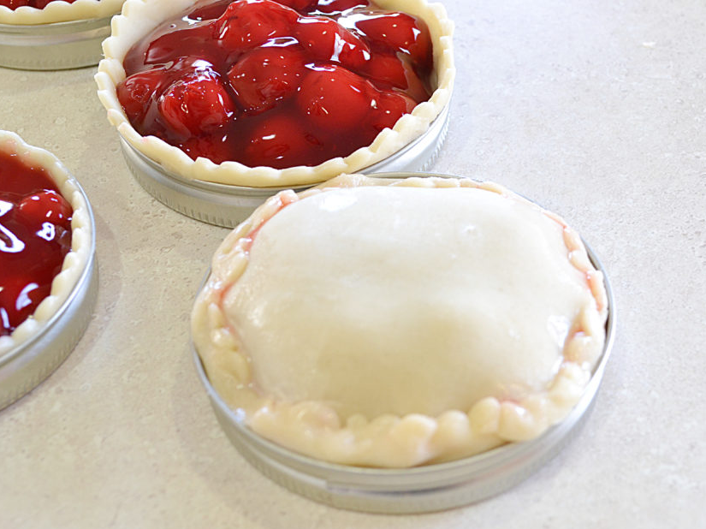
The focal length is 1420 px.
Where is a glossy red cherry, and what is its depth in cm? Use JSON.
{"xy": [266, 76], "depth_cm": 33.7}
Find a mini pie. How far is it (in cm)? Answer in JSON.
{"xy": [399, 319], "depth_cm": 28.5}
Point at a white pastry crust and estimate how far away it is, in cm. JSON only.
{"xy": [367, 417], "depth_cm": 28.2}
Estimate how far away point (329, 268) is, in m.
0.294
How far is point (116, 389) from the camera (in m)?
0.314
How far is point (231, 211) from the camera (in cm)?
34.0
